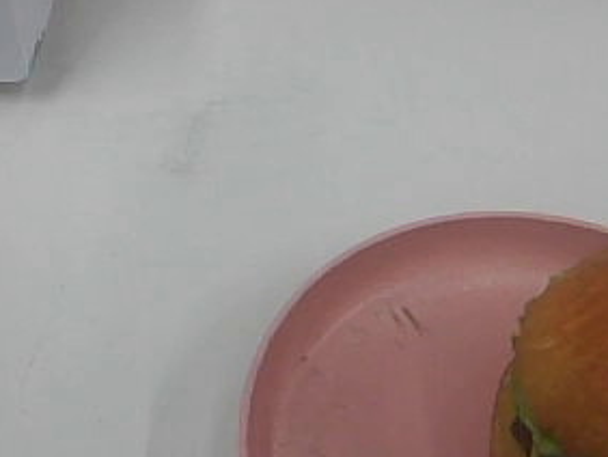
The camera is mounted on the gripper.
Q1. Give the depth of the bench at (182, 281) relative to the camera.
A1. Looks like 45.7 cm.

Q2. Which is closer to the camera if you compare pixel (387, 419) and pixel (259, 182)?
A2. Pixel (387, 419).

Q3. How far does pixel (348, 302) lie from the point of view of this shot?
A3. I'd say 42.8 cm.

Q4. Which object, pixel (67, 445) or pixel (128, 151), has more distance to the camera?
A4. Pixel (128, 151), I'd say.

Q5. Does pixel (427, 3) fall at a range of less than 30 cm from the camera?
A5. no

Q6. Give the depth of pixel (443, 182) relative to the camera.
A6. About 50.4 cm from the camera.

